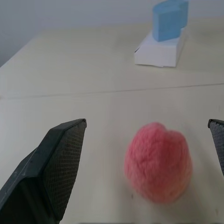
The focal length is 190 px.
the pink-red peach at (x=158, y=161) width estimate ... 5.6 centimeters
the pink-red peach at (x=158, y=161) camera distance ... 13.4 centimeters
